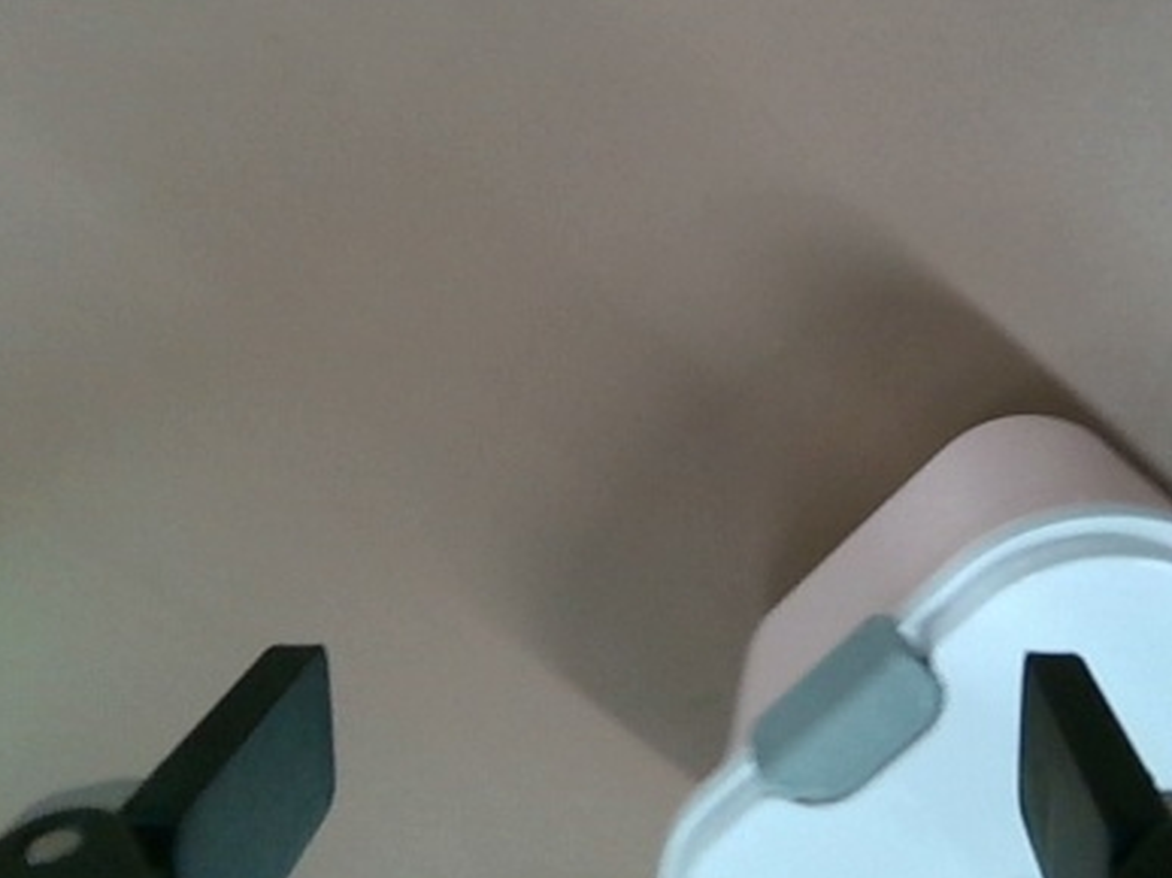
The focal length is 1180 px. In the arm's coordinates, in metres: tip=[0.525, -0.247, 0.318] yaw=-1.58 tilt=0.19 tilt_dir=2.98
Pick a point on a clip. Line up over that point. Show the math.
Clip: pixel (846, 706)
Going straight down, the gripper lands at: (744, 208)
Error right in the image ≈ 0.033 m
Error up in the image ≈ -0.122 m
Image right, in the arm's axes = (cos(yaw), sin(yaw)) = (cos(-1.58), sin(-1.58)) = (-0.009, -1.000)
Image up, in the arm's axes = (-sin(yaw), cos(yaw)) = (1.000, -0.009)
Move = error right × image right + error up × image up = 0.033 × (-0.009, -1.000) + (-0.122) × (1.000, -0.009) = (-0.122, -0.032) m
Target = tip + move = (0.525, -0.247) + (-0.122, -0.032) = (0.403, -0.279) m
Distance to move = √((-0.122)² + (-0.032)²) = 0.126 m
Lined up to begin with (within 0.02 m)? 0.126 ≥ 0.02, so no
